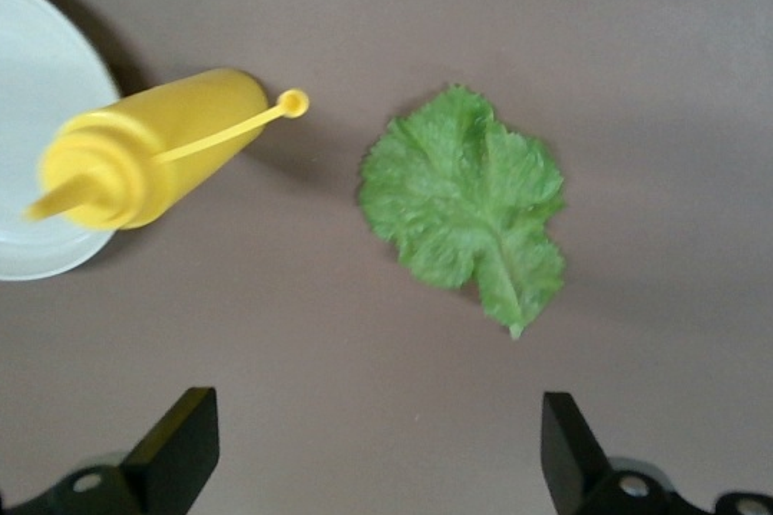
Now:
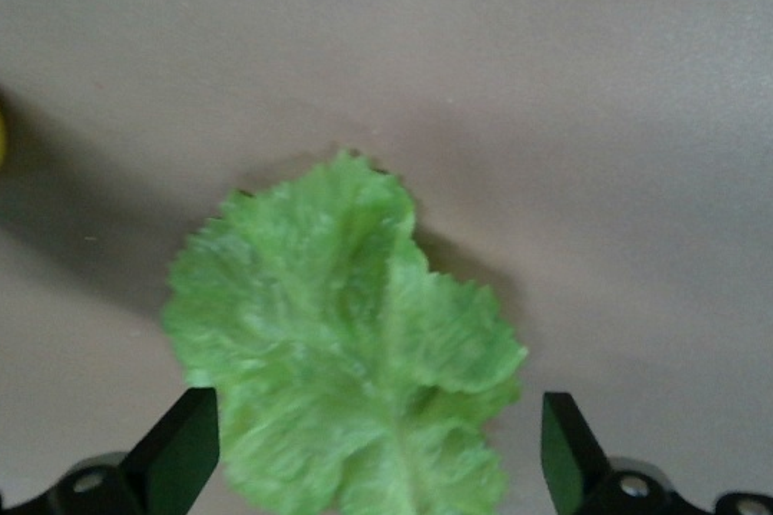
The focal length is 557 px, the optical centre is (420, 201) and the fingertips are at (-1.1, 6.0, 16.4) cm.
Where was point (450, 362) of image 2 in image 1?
[524, 185]
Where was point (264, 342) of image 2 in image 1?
[420, 198]
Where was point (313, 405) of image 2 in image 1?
[451, 229]
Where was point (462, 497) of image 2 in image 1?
[541, 276]
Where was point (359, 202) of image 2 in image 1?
[464, 110]
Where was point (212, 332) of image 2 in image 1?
[390, 198]
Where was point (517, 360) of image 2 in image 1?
[559, 183]
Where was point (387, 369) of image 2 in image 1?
[490, 200]
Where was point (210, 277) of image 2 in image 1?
[386, 167]
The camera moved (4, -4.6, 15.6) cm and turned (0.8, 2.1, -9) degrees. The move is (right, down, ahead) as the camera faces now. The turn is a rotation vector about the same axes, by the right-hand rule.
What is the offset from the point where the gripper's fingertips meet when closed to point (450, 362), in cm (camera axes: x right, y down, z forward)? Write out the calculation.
Match in image 1: (524, 185)
Lens distortion: small
Without the rotation = (524, 185) rotated by (-0.8, -2.1, 9) degrees = (504, 208)
Shift in y = 208 - 362 = -154 px
Pixels from centre = 208 - 201 = 7 px
Depth = (focal length * move down - pixels from centre * move ahead) / shift = (557 * (-4.6) - 7 * 15.6) / (-154) = (-2562.2 - 109.2) / (-154) = -2671.4 / (-154) = 17.3 cm
Right of the camera = (x - centre x) * depth / focal length = (450 - 420) * 17.3 / 557 = 0.9 cm
Down from the camera = (y - centre y) * depth / focal length = (362 - 201) * 17.3 / 557 = 5.0 cm
From the fingertips = (right, down, depth) - fingertips = (0.9, 5.0, 17.3) - (-1.1, 6.0, 16.4) = (2.0, -1.0, 0.9) cm
Between the fingers? maybe
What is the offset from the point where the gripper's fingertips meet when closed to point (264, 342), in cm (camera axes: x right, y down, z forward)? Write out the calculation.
Match in image 1: (420, 198)
Lens distortion: small
Without the rotation = (420, 198) rotated by (-0.8, -2.1, 9) degrees = (400, 204)
Shift in y = 204 - 342 = -138 px
Pixels from centre = 204 - 201 = 3 px
Depth = (focal length * move down - pixels from centre * move ahead) / shift = (557 * (-4.6) - 3 * 15.6) / (-138) = (-2562.2 - 46.8) / (-138) = -2609 / (-138) = 18.9 cm
Right of the camera = (x - centre x) * depth / focal length = (264 - 420) * 18.9 / 557 = -5.3 cm
Down from the camera = (y - centre y) * depth / focal length = (342 - 201) * 18.9 / 557 = 4.8 cm
From the fingertips = (right, down, depth) - fingertips = (-5.3, 4.8, 18.9) - (-1.1, 6.0, 16.4) = (-4.2, -1.2, 2.5) cm
Between the fingers? no
